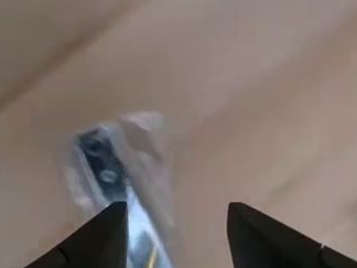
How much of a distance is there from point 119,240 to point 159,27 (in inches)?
2.75

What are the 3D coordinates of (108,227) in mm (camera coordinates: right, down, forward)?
(-17, 23, 84)

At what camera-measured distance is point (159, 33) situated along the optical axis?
120mm

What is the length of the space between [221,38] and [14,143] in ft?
0.26

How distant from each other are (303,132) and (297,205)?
3.4 cm

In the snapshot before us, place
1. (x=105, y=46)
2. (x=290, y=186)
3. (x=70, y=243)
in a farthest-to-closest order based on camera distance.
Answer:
(x=290, y=186) → (x=105, y=46) → (x=70, y=243)

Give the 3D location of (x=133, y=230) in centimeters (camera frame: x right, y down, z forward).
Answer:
(-1.7, 3.6, 12.9)

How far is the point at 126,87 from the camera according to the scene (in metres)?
0.12

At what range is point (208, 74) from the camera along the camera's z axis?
13.0cm

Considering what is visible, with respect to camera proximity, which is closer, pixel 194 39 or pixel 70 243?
pixel 70 243

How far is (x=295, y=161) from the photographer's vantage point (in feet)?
0.51

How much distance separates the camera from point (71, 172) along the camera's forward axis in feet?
0.41

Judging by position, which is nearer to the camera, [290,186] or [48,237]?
[48,237]

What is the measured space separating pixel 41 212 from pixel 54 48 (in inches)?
2.29

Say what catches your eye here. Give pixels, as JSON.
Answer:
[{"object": "clear-wrapped silvery toiletry packet", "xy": [141, 243]}]

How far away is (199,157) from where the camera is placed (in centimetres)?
13.8

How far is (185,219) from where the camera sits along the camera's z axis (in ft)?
0.48

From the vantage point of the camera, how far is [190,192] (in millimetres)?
142
